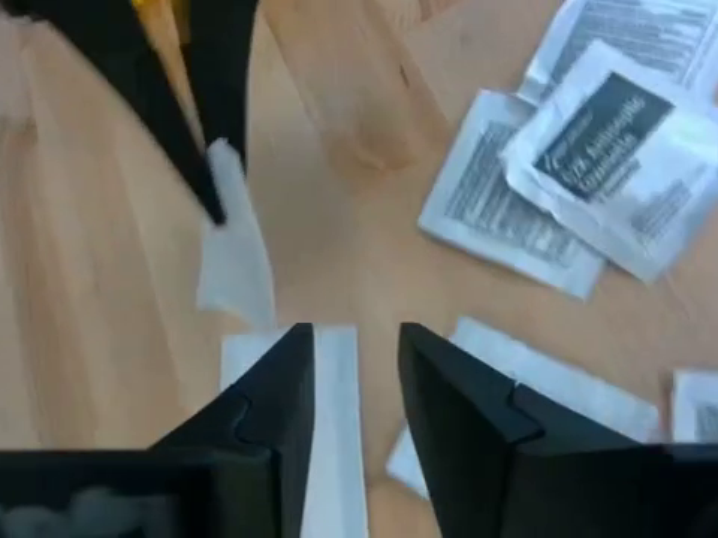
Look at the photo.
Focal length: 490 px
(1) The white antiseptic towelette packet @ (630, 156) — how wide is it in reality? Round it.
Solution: about 0.05 metres
